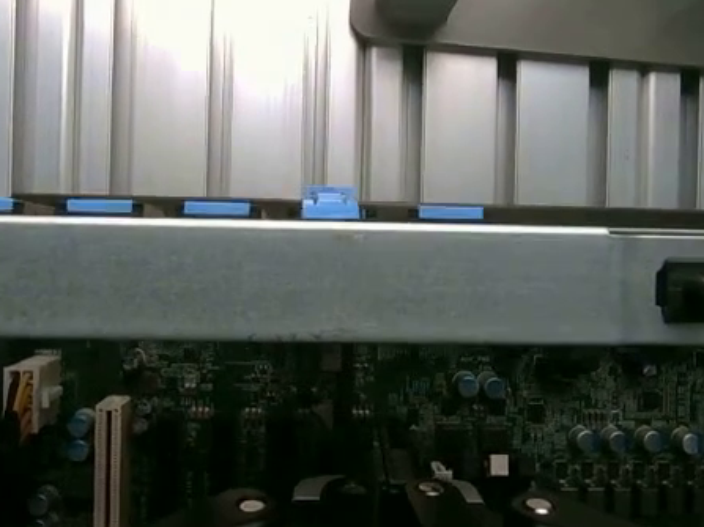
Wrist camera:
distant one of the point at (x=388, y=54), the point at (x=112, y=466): point at (x=388, y=54)
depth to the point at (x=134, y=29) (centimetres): 24.7
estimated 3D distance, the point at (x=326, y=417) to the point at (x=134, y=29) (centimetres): 17.4
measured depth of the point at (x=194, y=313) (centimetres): 8.6
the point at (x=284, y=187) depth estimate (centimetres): 25.4
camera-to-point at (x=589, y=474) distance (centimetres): 24.4
